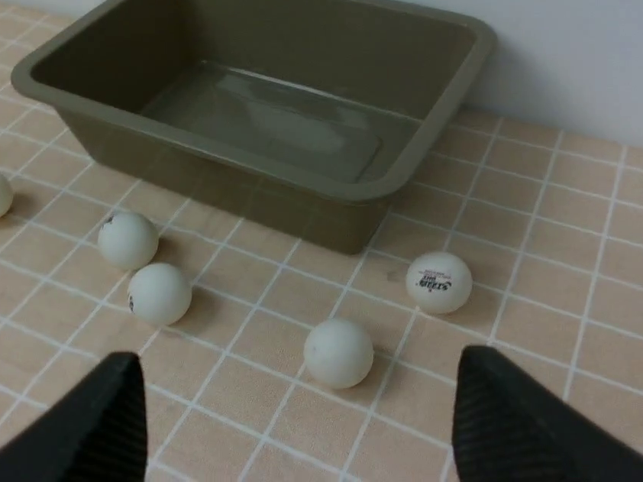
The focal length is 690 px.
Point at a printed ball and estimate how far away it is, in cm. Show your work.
Pixel: (439, 276)
Edges: (420, 256), (458, 308)
Span in pixels = sqrt((458 - 420)^2 + (308 - 256)^2) = 64 px
Physical span ≈ 3.9 cm
Depth = focal length * physical span / span in pixels = 690 * 3.9 / 64 = 42.0 cm
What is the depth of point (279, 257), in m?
0.493
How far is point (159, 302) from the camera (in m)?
0.431
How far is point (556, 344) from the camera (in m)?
0.429
